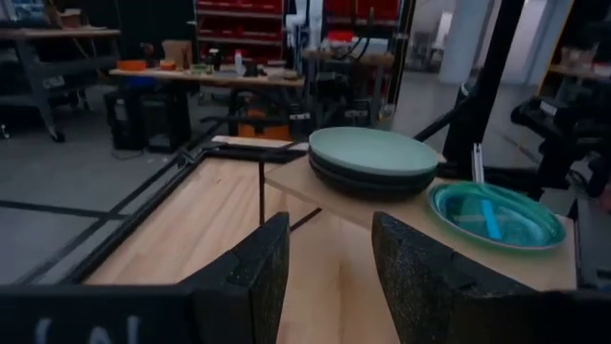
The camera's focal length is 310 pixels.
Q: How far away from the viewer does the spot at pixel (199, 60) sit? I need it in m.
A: ~3.636 m.
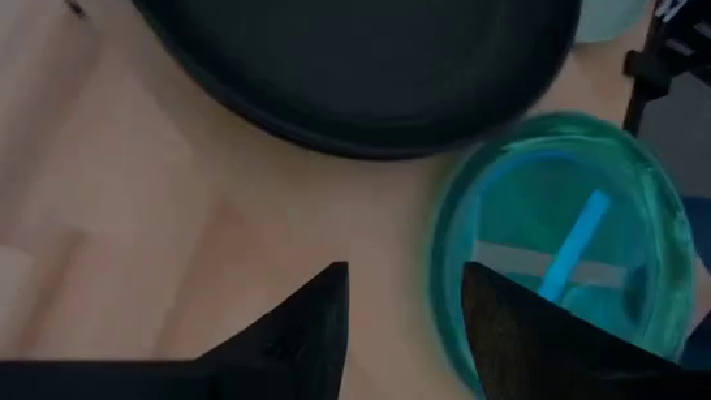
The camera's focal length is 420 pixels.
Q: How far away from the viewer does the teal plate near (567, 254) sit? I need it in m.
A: ~0.216 m.
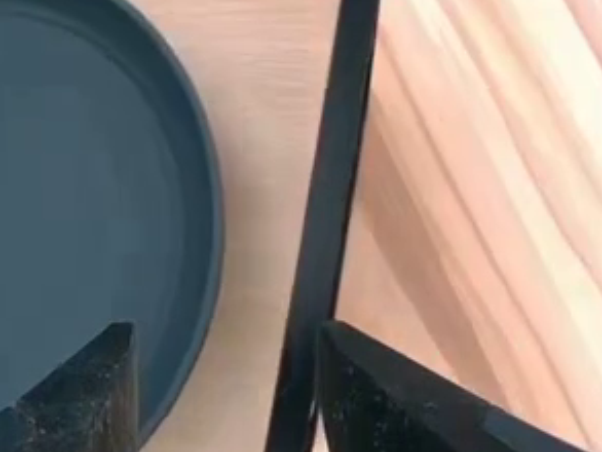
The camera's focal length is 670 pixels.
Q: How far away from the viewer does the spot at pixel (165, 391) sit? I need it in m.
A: ~0.191 m.
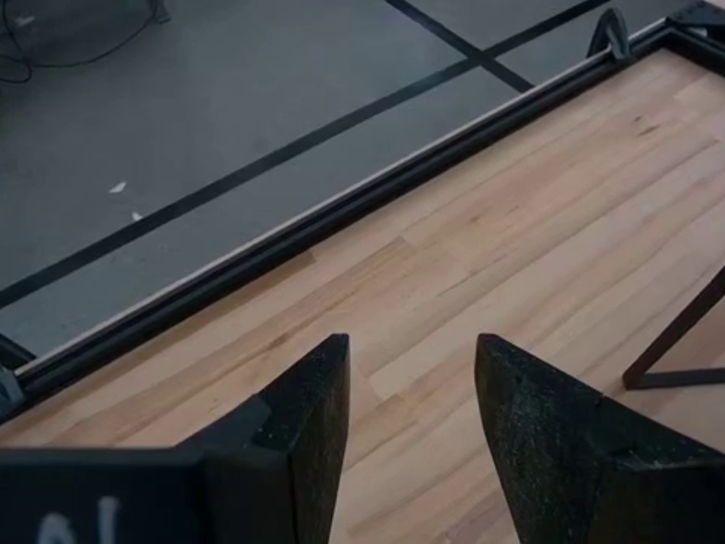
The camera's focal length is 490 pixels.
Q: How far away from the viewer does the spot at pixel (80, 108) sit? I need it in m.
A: ~2.129 m.
